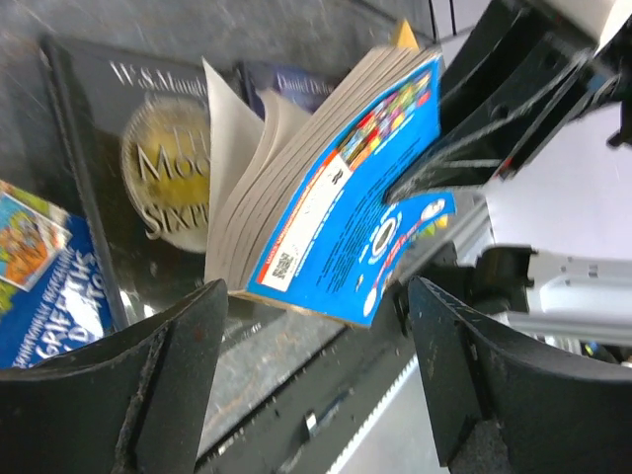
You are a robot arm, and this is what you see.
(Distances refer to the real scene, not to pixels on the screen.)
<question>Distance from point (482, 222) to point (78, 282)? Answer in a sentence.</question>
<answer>From point (78, 282) to point (482, 222) it is 73.1 cm.</answer>
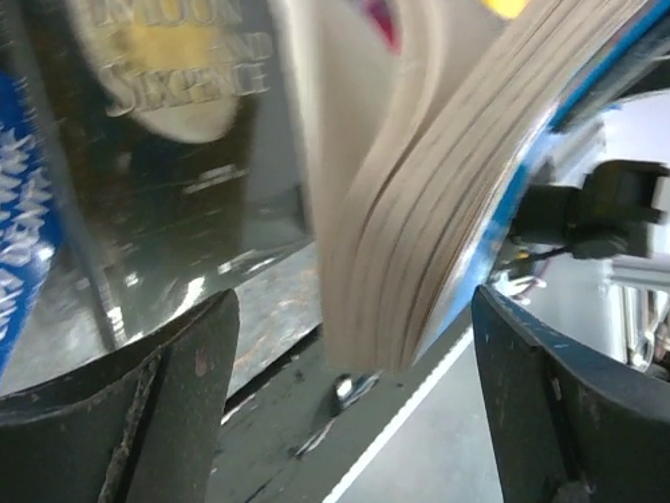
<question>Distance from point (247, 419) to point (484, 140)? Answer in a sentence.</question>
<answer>From point (484, 140) to point (247, 419) it is 27.3 cm.</answer>
